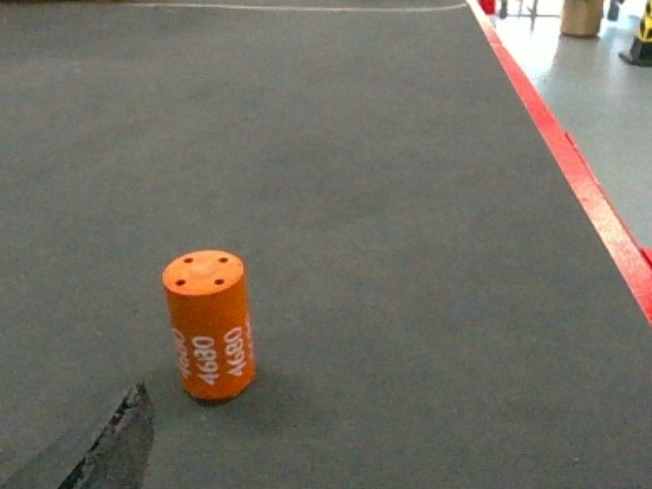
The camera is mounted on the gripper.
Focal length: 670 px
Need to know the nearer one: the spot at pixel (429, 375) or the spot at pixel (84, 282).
When the spot at pixel (429, 375) and the spot at pixel (84, 282) are compared by distance to the camera, the closer is the spot at pixel (429, 375).
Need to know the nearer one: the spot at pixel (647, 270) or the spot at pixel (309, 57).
When the spot at pixel (647, 270) and the spot at pixel (309, 57) are compared by distance to the camera, the closer is the spot at pixel (647, 270).
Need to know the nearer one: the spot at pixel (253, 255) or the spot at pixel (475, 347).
When the spot at pixel (253, 255) and the spot at pixel (475, 347) are compared by distance to the camera, the closer is the spot at pixel (475, 347).
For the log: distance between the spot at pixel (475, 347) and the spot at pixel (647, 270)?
Going straight from the spot at pixel (475, 347) to the spot at pixel (647, 270) covers 172 mm.
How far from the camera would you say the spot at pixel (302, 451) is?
From the lens, the spot at pixel (302, 451) is about 362 mm away.
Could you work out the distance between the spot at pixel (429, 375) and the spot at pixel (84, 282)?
The distance separating the spot at pixel (429, 375) and the spot at pixel (84, 282) is roughly 267 mm.
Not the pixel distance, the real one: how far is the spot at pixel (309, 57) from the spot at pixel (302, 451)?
The distance from the spot at pixel (309, 57) to the spot at pixel (302, 451) is 817 mm.
